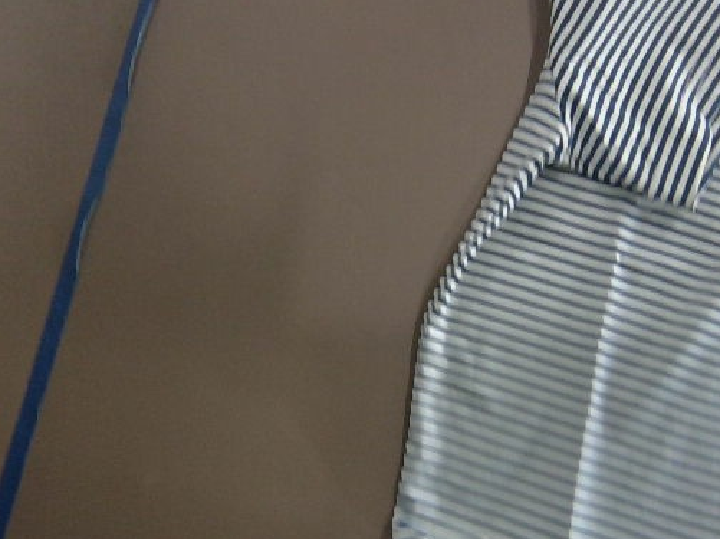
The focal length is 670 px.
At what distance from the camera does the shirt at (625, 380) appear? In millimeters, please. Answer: 322 millimeters
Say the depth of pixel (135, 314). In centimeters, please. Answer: 33.5 centimeters
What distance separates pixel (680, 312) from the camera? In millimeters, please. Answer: 325 millimeters
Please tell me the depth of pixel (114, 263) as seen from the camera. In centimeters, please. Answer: 34.0 centimeters
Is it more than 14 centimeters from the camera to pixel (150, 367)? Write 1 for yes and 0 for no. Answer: 1
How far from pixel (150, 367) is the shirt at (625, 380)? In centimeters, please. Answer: 23.4 centimeters
